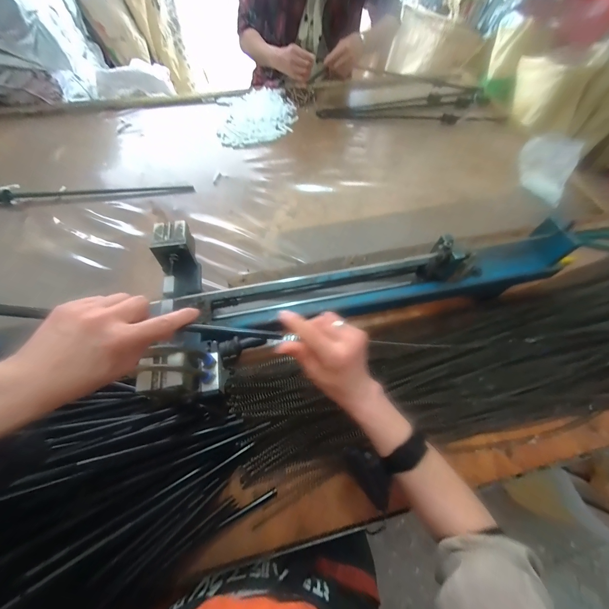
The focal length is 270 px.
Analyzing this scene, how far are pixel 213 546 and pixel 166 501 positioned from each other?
3.41 inches

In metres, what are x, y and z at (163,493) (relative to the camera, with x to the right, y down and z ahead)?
(-0.183, 0.245, 0.349)

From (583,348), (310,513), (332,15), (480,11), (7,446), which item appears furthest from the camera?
(480,11)

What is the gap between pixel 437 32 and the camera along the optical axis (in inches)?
55.83

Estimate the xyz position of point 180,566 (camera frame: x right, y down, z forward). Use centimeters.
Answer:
(-15.3, 32.5, 33.3)

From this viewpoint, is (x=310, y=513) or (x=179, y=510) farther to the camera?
(x=310, y=513)

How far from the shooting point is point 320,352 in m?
0.292

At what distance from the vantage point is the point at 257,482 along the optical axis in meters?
0.394

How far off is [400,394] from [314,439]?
5.98 inches

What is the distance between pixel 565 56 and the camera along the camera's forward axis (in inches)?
53.10

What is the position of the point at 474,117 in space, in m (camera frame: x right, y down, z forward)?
(0.513, -0.563, 0.811)

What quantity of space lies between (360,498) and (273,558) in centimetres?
14.0

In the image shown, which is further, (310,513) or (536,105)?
(536,105)

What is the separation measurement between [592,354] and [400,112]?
32.25 inches

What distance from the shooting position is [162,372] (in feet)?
1.031

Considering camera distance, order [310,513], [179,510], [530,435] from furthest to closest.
[530,435], [310,513], [179,510]

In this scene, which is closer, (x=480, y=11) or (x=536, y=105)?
(x=536, y=105)

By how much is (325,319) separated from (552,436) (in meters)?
0.434

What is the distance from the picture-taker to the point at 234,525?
0.370 metres

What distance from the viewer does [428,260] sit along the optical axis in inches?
18.17

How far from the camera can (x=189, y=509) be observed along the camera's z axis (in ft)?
1.171

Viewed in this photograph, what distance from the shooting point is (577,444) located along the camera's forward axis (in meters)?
0.428

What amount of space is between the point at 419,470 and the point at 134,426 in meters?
0.359
